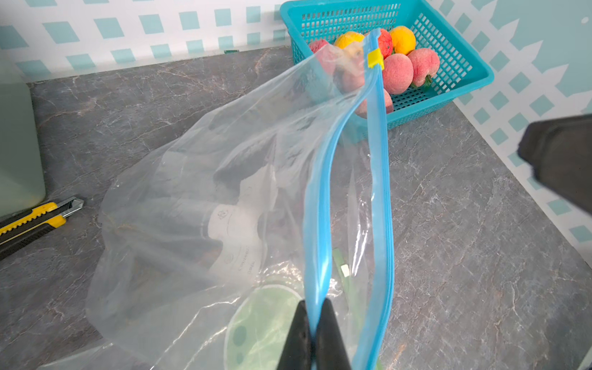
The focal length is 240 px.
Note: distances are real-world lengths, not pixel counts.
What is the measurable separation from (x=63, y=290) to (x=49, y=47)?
345mm

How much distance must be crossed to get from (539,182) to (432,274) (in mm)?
347

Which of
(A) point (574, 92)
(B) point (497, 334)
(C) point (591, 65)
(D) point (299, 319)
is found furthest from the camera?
(A) point (574, 92)

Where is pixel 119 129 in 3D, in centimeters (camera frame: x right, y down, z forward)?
(-25.6, -7.7, 37.2)

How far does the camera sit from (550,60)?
16.54 inches

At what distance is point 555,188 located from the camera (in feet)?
0.206

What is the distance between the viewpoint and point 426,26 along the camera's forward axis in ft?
1.693

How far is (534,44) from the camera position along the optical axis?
0.433 m

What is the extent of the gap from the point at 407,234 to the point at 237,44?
0.489m

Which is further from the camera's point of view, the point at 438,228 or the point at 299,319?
the point at 438,228

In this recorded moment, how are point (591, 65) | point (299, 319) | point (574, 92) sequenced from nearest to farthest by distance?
point (299, 319), point (591, 65), point (574, 92)

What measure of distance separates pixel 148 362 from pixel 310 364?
0.910 ft

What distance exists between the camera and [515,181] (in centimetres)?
47.1

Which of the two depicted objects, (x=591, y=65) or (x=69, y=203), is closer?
(x=69, y=203)

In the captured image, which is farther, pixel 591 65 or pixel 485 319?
pixel 591 65

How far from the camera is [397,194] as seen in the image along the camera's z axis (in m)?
0.409

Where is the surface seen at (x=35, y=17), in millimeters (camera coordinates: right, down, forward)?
(-361, -218, 357)

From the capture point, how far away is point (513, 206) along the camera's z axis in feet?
1.445

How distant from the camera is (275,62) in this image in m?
0.492

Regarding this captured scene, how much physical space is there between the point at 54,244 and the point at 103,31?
31.3 centimetres

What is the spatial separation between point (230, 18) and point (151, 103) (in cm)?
22.0

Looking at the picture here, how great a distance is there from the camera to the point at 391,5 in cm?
50.4

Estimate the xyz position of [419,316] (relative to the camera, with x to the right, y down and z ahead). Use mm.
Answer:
(174, 172, 328)
